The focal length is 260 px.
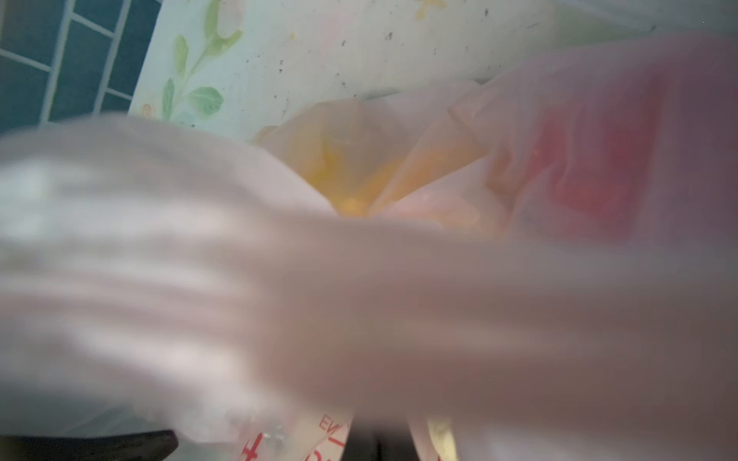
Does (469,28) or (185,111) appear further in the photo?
(185,111)

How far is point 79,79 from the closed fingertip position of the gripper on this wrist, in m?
0.49

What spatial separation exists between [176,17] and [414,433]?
418 millimetres

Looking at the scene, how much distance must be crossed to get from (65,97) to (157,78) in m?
0.13

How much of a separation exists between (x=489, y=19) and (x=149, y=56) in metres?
0.37

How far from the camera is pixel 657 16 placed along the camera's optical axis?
0.12m

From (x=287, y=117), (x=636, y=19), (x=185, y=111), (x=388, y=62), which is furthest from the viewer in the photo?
(x=185, y=111)

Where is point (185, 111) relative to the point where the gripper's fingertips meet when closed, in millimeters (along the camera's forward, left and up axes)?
(184, 203, 180)

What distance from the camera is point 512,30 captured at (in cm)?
15.0

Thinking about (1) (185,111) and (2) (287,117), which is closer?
(2) (287,117)

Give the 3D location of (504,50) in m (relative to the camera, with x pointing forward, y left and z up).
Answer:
(0.152, -0.075, 0.105)

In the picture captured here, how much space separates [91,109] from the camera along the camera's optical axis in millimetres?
344

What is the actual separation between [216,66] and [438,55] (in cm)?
22.1

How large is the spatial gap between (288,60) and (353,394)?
24.2 centimetres

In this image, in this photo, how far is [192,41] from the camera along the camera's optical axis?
0.884 ft

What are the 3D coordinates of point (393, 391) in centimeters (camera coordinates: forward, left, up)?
(14.0, -0.9, -7.5)

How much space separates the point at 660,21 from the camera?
12.5 centimetres

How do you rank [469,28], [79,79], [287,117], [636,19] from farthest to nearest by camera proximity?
1. [79,79]
2. [287,117]
3. [469,28]
4. [636,19]

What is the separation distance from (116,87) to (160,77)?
11.9 centimetres

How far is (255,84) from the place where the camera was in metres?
0.23

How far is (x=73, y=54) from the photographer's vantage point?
305 mm

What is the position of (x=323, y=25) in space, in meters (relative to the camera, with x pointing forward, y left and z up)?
(0.203, 0.041, 0.158)

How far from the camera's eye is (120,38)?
32.5 cm

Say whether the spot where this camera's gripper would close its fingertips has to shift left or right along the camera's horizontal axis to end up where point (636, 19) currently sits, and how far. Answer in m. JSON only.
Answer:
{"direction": "right", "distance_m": 0.130}

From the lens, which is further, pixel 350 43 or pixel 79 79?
pixel 79 79

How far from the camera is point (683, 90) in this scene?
11.3 cm
